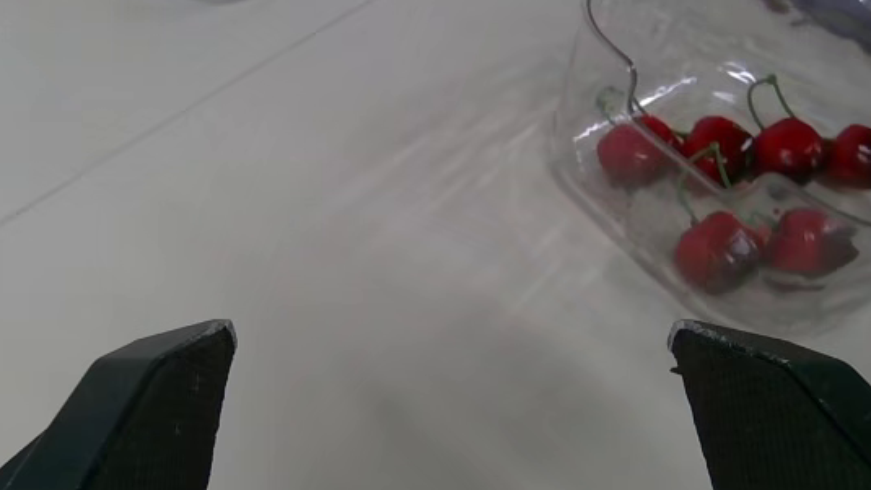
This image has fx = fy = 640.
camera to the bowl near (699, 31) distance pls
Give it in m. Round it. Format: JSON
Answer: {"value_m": 0.34}
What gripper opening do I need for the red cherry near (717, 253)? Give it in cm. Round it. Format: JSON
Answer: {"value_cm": 3}
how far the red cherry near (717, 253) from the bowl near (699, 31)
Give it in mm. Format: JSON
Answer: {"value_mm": 160}
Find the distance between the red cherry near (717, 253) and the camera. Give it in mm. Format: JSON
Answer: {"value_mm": 241}
